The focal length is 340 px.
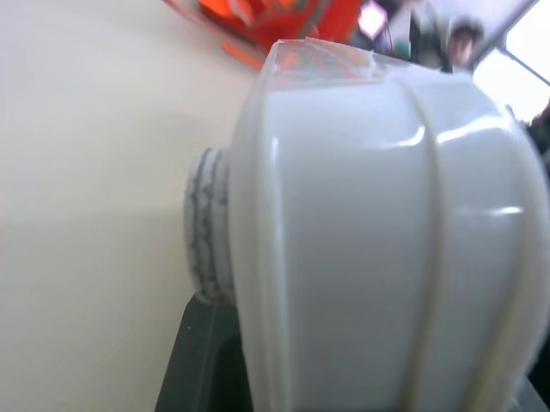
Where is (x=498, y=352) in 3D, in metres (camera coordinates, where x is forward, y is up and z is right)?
(0.051, -0.022, 0.034)

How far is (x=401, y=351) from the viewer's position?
0.051 m

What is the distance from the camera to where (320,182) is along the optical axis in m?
0.051

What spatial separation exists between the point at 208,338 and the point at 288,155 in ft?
0.113

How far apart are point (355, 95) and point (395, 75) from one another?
0.046ft

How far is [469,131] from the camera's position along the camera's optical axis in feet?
0.179

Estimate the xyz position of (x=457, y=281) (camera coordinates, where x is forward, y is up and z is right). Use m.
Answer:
(0.050, -0.011, 0.027)

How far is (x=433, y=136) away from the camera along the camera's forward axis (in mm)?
53

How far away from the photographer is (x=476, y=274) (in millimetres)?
50

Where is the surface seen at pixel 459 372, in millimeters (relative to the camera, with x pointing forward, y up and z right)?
(52, -26, 28)

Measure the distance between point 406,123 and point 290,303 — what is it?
3.4 cm

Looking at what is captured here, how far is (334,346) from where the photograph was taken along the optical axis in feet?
0.164

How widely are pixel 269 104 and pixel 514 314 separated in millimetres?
50

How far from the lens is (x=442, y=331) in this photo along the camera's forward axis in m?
0.050

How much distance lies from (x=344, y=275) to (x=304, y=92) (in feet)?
0.105

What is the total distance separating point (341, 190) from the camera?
0.050 metres

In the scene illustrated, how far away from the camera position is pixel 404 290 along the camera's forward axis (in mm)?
50
